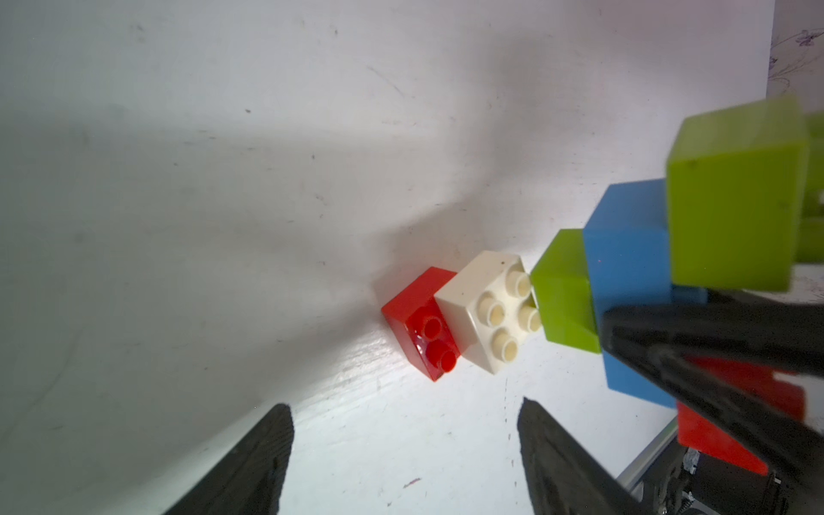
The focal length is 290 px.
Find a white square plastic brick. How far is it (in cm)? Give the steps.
Location: (487, 304)
Endpoints: (451, 331), (531, 291)
Apparent span = sqrt((531 - 451)^2 + (331 - 291)^2) = 89 px
Actual span ≈ 3.3 cm
Distance from the camera = focal length * actual span / apparent span = 290 * 3.3 / 89 = 10.8 cm
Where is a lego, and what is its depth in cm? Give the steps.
Location: (413, 315)
Endpoints: (410, 284), (458, 355)
Apparent span = sqrt((458 - 410)^2 + (355 - 284)^2) = 86 px
Actual span ≈ 3.4 cm
Distance from the camera = focal length * actual span / apparent span = 290 * 3.4 / 86 = 11.5 cm
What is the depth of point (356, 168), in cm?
11.0
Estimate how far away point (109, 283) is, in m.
0.080
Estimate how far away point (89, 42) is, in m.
0.073
